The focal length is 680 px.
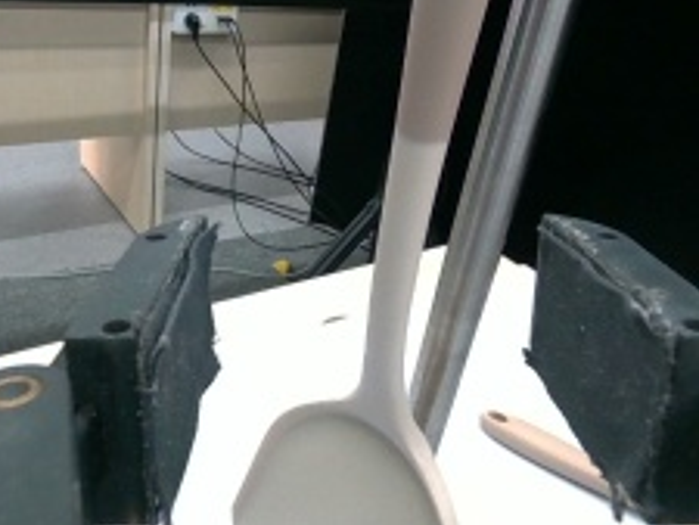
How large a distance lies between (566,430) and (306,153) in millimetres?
1575

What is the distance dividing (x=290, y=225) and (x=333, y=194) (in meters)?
0.335

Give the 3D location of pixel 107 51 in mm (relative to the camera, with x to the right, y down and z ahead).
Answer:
(-575, -501, 1543)

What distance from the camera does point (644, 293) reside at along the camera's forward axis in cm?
8.2

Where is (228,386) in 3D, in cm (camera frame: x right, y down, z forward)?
(-8.6, 8.7, 47.9)

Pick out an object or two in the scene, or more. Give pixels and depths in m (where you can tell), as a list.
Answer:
- hanging spatula (355, 498)
- pole (501, 156): 0.208 m

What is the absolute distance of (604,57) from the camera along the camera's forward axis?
1282mm

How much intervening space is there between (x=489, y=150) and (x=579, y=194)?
126.1cm

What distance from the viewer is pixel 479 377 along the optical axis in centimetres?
53.7

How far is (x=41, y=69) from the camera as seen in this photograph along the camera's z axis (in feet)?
4.849

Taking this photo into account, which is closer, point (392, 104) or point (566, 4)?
point (566, 4)

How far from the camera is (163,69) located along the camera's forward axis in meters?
1.625

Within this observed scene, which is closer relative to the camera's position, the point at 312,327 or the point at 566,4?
the point at 566,4

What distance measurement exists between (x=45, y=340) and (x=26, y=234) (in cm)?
51.0

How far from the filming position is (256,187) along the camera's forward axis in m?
2.124

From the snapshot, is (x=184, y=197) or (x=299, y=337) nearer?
(x=299, y=337)

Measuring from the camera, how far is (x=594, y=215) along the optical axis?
1.373 m

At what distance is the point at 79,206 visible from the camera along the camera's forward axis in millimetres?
2019
